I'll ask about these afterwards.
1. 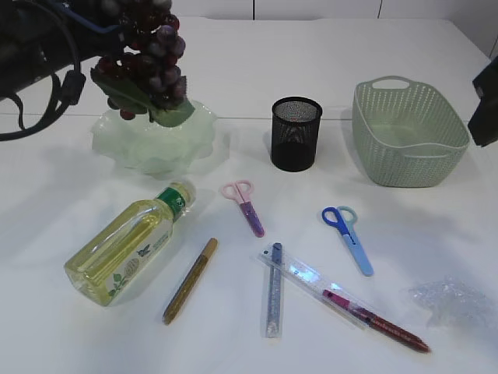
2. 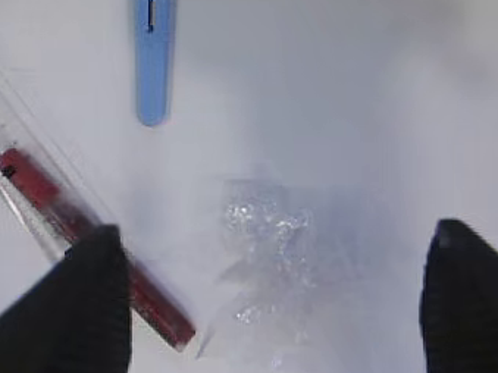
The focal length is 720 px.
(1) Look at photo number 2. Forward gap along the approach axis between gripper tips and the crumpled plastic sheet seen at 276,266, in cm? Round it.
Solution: 20
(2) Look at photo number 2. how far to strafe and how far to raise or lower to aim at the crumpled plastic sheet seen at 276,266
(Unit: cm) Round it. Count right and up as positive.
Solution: (1, -16)
